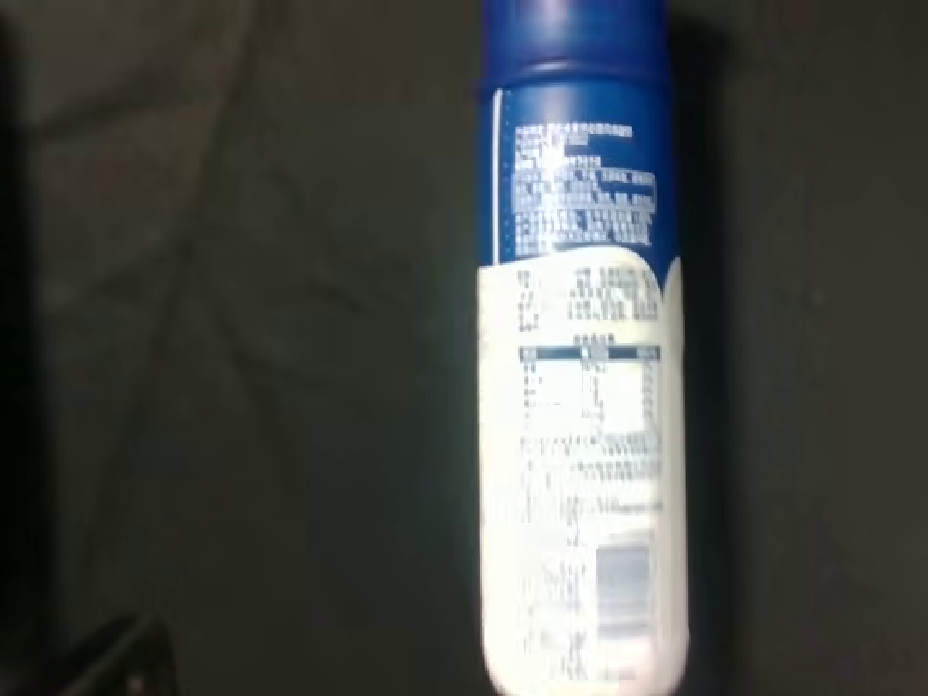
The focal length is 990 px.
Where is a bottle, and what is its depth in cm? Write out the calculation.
Position in the image: (584, 425)
Opposite edges: (478, 359), (682, 355)
Span in pixels = √((682 - 478)² + (359 - 355)²) = 204 px
Physical span ≈ 4.8 cm
Depth = focal length · physical span / span in pixels = 990 · 4.8 / 204 = 23.3 cm
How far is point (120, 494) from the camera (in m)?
0.279
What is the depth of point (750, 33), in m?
0.261
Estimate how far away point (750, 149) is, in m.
0.263
